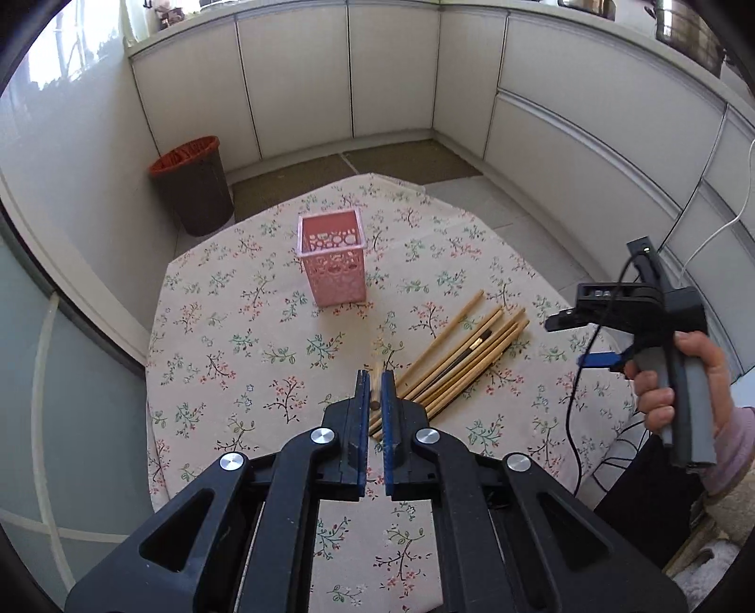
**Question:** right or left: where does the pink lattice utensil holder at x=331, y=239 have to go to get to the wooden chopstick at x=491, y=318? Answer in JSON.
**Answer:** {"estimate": "right"}

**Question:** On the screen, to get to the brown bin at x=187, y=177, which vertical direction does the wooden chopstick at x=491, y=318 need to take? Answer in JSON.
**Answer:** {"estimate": "up"}

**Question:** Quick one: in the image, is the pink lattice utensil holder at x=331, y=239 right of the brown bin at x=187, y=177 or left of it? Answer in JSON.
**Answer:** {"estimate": "right"}

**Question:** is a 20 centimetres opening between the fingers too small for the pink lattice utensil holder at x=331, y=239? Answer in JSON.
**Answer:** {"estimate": false}

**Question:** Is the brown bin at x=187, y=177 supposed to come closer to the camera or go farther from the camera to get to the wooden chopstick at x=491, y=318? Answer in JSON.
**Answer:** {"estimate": "closer"}

